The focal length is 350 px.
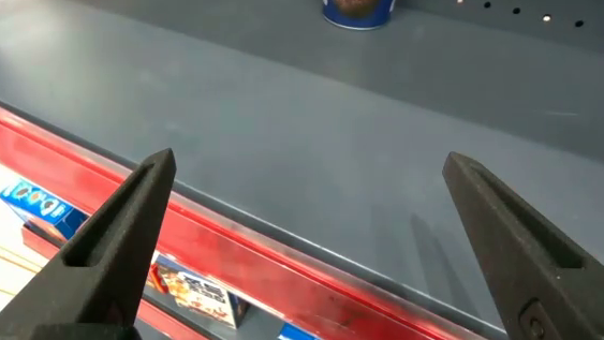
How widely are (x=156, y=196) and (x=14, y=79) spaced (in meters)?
0.224

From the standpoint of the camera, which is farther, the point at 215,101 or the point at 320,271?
the point at 215,101

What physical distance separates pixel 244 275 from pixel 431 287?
90 millimetres

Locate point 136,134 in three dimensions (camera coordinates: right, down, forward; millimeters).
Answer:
(-100, -21, 209)

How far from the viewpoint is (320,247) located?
0.166 m

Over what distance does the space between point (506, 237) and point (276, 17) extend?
0.267 m

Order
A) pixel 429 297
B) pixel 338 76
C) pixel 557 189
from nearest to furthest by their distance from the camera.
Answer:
pixel 429 297
pixel 557 189
pixel 338 76

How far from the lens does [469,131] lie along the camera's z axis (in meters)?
0.219

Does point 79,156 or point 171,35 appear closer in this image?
point 79,156

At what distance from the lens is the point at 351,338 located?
16.4 centimetres

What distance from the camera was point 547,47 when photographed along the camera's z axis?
0.283 m

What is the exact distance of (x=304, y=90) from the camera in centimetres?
23.9

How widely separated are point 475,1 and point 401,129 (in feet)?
0.618

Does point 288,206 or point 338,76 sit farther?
point 338,76

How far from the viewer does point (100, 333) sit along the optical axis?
5.9cm

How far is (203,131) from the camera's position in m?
0.212

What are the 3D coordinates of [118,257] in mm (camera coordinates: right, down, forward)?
(-42, 20, 77)

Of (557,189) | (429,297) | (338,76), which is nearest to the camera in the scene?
(429,297)

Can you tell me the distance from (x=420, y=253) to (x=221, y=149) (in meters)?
0.120

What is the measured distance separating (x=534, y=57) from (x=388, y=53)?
11.1 cm

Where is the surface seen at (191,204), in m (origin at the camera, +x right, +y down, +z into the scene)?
(-0.058, 0.018, 0.181)

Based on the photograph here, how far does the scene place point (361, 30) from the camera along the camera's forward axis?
28.8 centimetres

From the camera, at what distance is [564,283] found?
0.245ft
